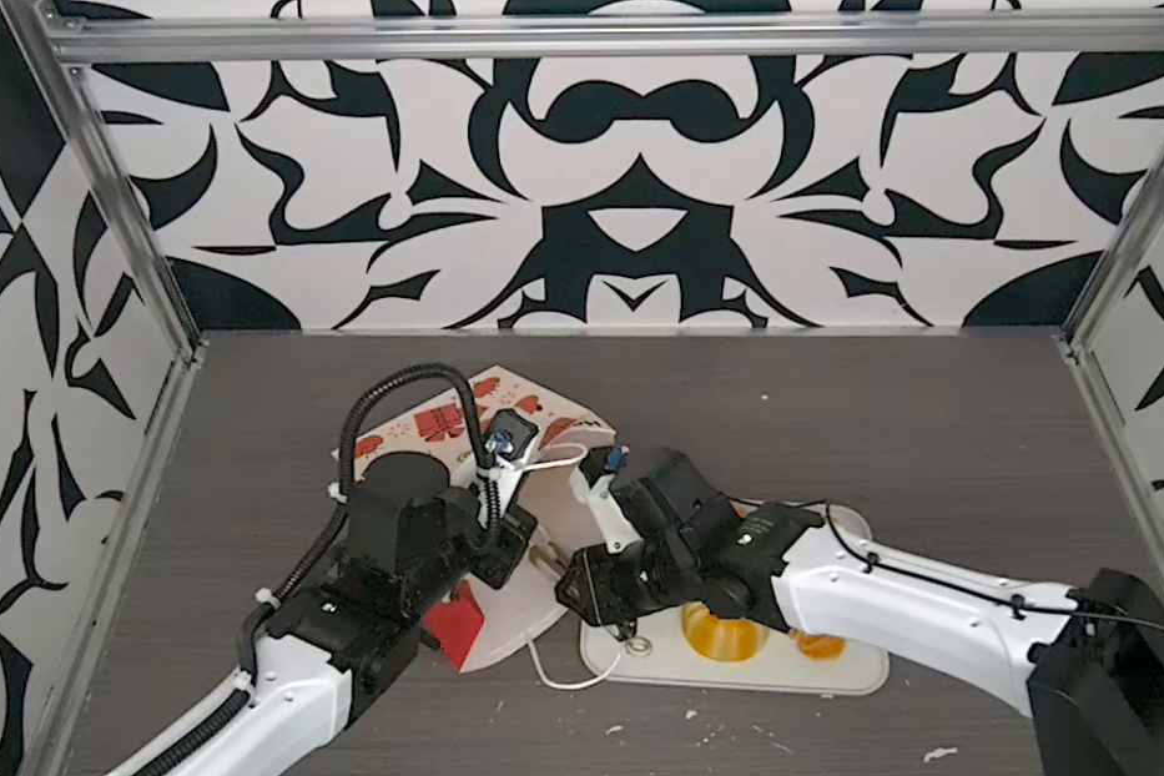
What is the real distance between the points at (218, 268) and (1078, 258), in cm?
108.9
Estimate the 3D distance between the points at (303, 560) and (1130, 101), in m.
0.978
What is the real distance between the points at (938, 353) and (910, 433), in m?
0.168
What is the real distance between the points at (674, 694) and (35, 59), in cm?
90.0
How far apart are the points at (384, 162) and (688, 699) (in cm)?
68.1
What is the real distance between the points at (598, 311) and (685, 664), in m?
0.505
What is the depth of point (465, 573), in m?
0.709
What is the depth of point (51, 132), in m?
1.007
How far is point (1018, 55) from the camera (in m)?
0.994
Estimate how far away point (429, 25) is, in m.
0.967
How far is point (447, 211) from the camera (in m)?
1.136
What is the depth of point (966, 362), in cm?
125.0
